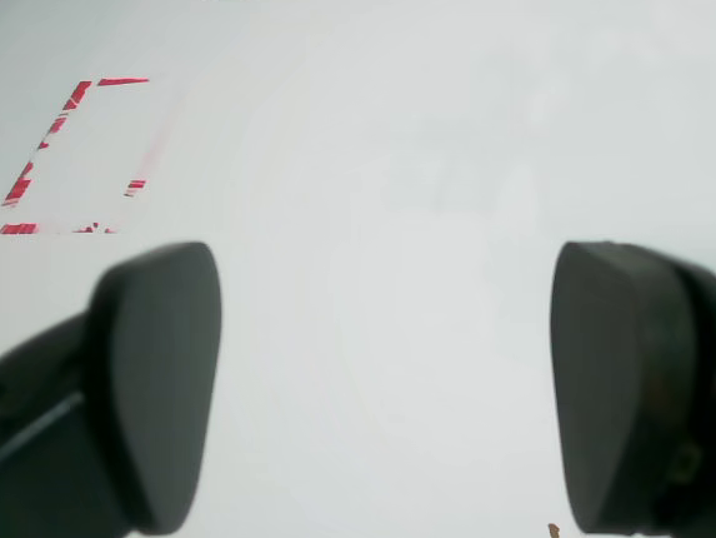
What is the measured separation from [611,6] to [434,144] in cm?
17.8

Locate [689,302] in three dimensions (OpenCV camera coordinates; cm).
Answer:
(3.9, 0.4, 7.8)

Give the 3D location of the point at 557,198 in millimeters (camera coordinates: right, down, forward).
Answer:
(100, -35, 336)

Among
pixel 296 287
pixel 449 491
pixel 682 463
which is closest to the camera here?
pixel 682 463

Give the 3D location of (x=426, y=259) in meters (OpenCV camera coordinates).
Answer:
(0.033, -0.004, 0.323)

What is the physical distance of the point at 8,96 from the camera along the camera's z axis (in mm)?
512

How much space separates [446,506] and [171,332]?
0.17 m

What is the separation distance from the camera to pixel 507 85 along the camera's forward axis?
41.3 centimetres

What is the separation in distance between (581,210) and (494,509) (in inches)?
6.32

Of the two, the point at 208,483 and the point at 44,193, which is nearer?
the point at 208,483

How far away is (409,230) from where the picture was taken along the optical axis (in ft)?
1.11

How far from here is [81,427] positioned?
0.266 ft

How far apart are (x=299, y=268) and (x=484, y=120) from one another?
14.3cm

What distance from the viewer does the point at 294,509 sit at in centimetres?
24.6

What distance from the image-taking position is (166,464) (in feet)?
0.31

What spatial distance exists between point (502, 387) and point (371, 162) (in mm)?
167

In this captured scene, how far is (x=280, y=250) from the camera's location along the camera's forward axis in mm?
346

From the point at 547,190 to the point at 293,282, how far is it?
13.5 cm

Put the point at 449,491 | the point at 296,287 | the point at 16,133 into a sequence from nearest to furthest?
1. the point at 449,491
2. the point at 296,287
3. the point at 16,133

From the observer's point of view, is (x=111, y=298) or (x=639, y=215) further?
(x=639, y=215)

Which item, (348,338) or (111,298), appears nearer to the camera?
(111,298)

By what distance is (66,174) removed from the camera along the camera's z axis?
1.407ft

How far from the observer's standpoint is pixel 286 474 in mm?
257
